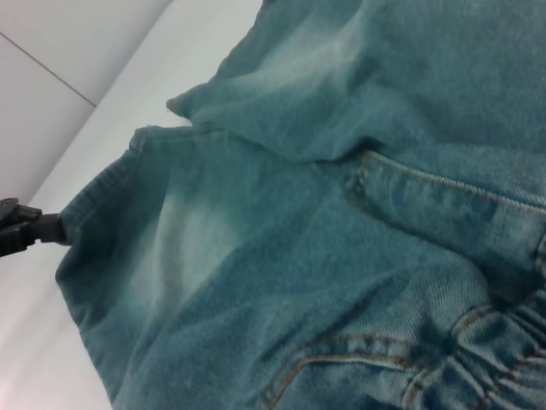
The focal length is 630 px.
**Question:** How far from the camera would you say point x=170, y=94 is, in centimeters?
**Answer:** 69.6cm

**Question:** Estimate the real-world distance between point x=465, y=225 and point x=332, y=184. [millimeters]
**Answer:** 106mm

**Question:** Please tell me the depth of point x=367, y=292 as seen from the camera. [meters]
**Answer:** 0.266m

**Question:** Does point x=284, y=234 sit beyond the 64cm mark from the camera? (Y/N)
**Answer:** N

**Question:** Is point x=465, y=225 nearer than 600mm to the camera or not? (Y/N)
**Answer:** Y

